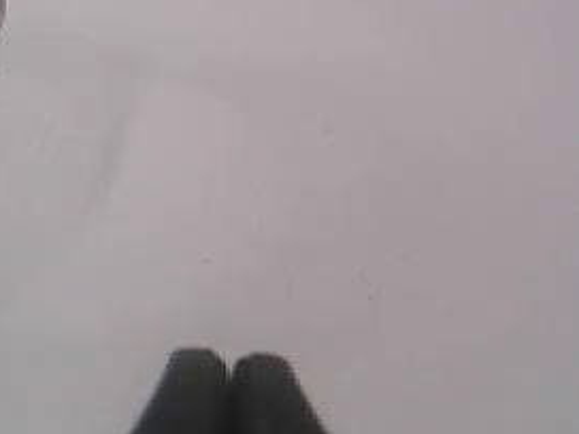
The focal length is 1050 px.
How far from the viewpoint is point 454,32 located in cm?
50.8

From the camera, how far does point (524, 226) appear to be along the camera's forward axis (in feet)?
1.288

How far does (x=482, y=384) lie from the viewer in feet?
1.086

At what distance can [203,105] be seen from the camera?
1.481ft

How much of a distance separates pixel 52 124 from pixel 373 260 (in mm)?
153

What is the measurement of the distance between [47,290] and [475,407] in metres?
0.145

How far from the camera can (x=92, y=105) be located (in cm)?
44.9

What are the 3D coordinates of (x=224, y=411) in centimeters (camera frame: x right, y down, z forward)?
(-0.6, 1.9, 10.1)

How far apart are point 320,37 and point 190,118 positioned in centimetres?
9.2

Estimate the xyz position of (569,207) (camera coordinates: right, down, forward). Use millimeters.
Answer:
(105, -4, 402)

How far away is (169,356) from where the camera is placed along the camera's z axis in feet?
1.098

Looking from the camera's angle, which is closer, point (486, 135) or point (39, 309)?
point (39, 309)

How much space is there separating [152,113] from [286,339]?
0.471 feet

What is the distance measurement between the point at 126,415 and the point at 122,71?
20.3cm

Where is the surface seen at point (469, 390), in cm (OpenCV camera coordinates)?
(5.5, 5.3, 32.9)

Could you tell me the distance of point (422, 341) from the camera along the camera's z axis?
1.129ft

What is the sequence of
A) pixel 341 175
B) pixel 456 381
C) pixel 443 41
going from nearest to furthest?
1. pixel 456 381
2. pixel 341 175
3. pixel 443 41

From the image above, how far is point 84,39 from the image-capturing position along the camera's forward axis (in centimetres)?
49.4

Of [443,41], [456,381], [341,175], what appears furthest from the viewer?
[443,41]

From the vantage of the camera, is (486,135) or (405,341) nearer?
(405,341)

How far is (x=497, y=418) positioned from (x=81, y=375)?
0.126m

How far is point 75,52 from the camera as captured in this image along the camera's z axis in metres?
0.484

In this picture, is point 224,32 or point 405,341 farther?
point 224,32
